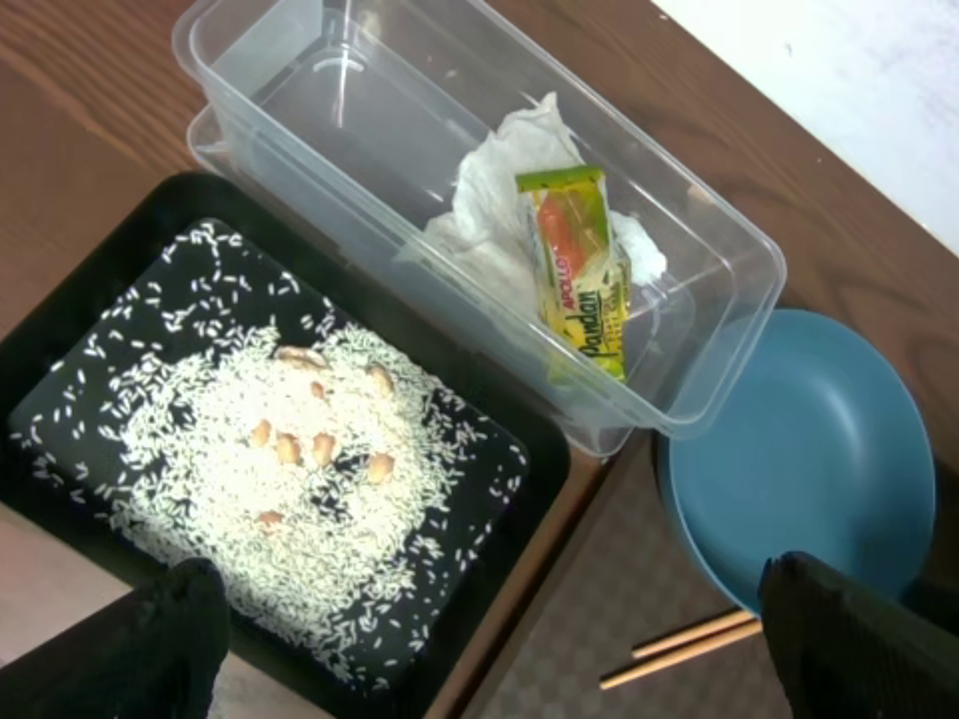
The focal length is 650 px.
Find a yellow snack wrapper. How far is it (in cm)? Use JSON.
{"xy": [580, 262], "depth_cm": 39.7}
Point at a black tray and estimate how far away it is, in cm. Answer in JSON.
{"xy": [12, 382], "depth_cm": 32.9}
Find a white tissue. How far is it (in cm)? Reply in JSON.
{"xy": [478, 232], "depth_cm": 40.5}
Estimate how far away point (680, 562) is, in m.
0.421
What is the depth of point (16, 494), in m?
0.322
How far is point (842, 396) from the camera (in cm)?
46.7
